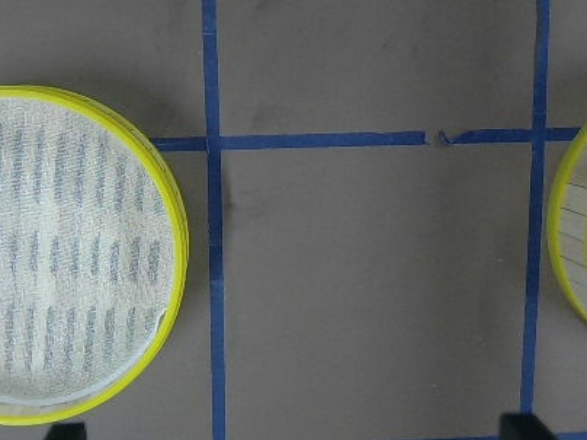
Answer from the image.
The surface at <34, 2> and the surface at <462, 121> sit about thirty-two centimetres from each other.
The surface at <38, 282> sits forty-six centimetres from the camera.
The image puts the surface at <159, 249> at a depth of forty-six centimetres.
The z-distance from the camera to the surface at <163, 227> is forty-six centimetres.
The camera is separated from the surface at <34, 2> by forty-five centimetres.
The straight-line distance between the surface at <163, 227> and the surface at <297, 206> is ten centimetres.
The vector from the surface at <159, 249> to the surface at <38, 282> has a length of nine centimetres.
